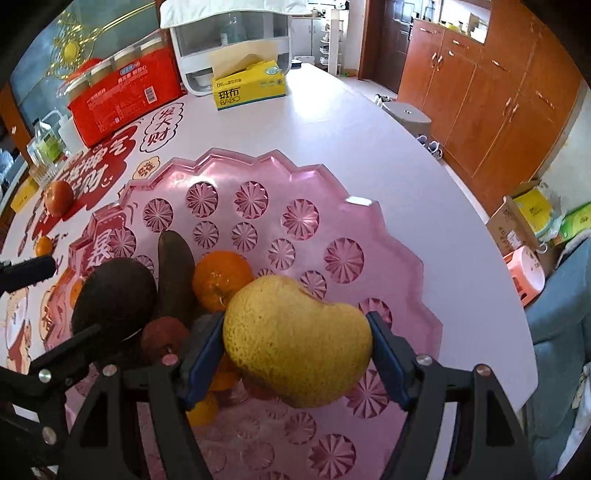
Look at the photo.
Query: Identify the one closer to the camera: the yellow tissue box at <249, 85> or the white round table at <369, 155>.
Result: The nearer one is the white round table.
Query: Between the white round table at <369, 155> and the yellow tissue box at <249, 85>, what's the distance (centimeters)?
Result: Roughly 25.0 cm in a straight line.
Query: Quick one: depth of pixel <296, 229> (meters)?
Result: 0.161 m or so.
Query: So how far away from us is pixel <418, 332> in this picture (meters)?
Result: Maybe 0.098 m.
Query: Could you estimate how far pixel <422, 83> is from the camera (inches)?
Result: Approximately 47.5 in.
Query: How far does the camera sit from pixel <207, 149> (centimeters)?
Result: Looks like 27.4 cm.
